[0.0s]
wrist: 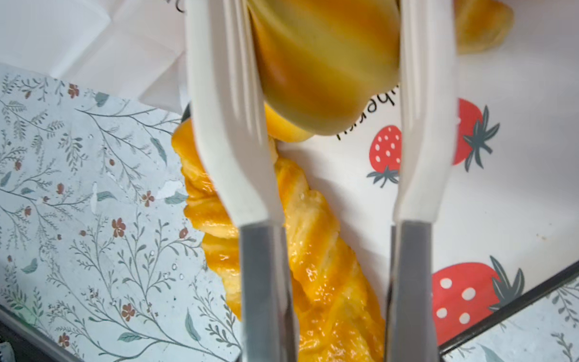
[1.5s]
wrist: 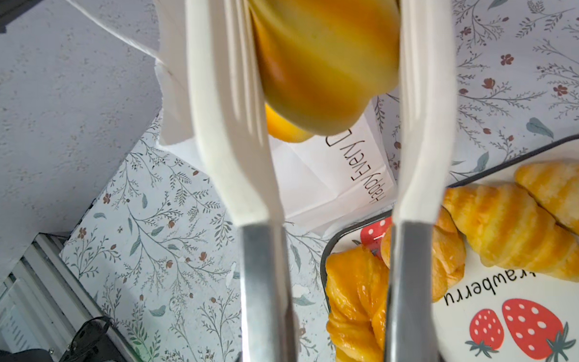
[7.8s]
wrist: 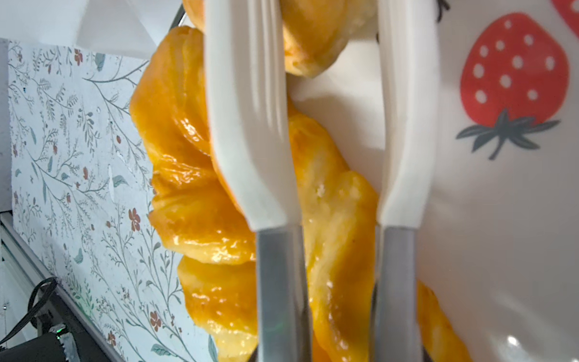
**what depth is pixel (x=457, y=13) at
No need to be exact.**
10 centimeters

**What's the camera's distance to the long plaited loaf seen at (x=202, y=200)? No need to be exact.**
15 centimeters

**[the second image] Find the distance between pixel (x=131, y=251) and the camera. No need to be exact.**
55 centimeters

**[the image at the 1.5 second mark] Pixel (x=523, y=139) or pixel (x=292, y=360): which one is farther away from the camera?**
pixel (x=523, y=139)

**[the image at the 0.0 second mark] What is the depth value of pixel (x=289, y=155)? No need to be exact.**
27 centimeters

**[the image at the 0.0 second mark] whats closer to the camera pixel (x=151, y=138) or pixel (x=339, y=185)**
pixel (x=339, y=185)

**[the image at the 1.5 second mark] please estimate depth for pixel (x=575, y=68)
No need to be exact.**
34 centimeters

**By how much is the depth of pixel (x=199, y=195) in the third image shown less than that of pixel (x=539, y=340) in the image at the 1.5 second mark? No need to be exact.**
14 centimeters

